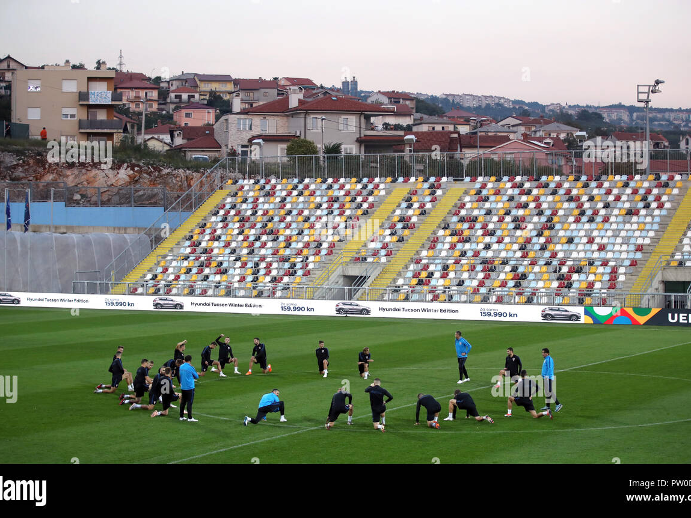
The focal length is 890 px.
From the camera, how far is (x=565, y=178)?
5770cm

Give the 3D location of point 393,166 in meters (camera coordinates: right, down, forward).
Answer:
(3.52, -6.76, 64.87)

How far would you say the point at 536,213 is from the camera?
54894 millimetres

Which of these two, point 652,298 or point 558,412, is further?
point 652,298

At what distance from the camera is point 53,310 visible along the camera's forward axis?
5083 centimetres

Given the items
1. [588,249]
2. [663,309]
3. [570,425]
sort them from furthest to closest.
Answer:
1. [588,249]
2. [663,309]
3. [570,425]

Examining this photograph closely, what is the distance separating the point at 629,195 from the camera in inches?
2139

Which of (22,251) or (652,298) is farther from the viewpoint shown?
(22,251)

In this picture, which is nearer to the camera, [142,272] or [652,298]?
[652,298]

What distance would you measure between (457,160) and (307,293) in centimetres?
1771

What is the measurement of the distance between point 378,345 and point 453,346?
2.99 m

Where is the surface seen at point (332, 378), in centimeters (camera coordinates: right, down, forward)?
(-40, 374, 2780)

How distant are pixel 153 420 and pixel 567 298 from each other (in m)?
28.3

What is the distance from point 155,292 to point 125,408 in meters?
31.0

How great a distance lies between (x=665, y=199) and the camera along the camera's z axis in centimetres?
5326

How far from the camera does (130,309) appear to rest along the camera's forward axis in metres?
51.4

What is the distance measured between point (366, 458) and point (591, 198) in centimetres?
4058

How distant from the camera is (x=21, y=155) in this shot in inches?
2954

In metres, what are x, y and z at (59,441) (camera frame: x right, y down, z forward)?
(-6.25, 4.00, 19.37)

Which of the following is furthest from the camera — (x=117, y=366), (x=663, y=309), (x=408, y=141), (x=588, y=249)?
(x=408, y=141)

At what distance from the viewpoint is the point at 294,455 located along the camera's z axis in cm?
1822

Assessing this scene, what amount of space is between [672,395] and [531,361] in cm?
663

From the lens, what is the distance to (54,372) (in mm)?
28728
